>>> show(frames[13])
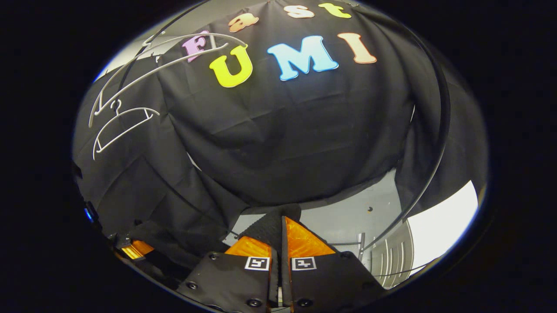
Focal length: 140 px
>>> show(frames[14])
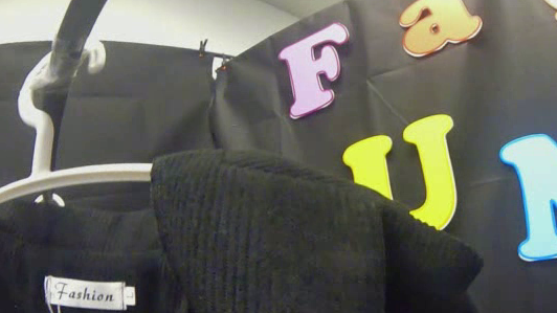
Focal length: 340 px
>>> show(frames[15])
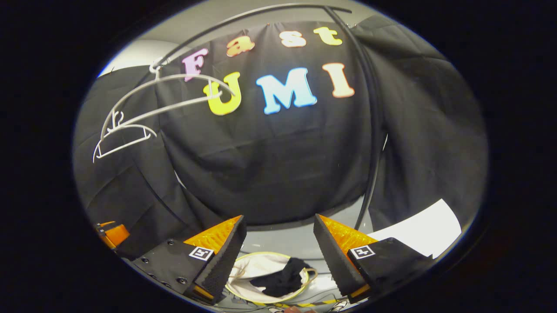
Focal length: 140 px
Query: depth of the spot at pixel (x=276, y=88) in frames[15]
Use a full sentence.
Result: The depth at the spot at pixel (x=276, y=88) in frames[15] is 782 mm.
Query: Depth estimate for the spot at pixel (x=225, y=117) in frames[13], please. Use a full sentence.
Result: The depth of the spot at pixel (x=225, y=117) in frames[13] is 743 mm.
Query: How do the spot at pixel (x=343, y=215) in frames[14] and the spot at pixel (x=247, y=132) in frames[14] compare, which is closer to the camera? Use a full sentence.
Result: For the spot at pixel (x=343, y=215) in frames[14] versus the spot at pixel (x=247, y=132) in frames[14], closer to the camera is the spot at pixel (x=343, y=215) in frames[14].
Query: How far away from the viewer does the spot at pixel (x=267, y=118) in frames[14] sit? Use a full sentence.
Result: The depth of the spot at pixel (x=267, y=118) in frames[14] is 1162 mm.
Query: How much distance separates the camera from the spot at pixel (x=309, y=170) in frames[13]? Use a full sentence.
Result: The spot at pixel (x=309, y=170) in frames[13] sits 842 mm from the camera.
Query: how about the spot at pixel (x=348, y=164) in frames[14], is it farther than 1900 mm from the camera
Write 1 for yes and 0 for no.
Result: 0
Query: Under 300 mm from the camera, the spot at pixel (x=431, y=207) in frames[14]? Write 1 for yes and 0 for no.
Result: 0
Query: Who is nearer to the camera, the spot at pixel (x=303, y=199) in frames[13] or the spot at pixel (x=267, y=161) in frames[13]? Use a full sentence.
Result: Between the spot at pixel (x=303, y=199) in frames[13] and the spot at pixel (x=267, y=161) in frames[13], the one more in the foreground is the spot at pixel (x=267, y=161) in frames[13].
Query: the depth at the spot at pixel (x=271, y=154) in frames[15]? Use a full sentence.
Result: Measured from the camera, the spot at pixel (x=271, y=154) in frames[15] is 882 mm away.
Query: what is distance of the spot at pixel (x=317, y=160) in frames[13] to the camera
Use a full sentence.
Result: From where the picture was taken, the spot at pixel (x=317, y=160) in frames[13] is about 811 mm away.
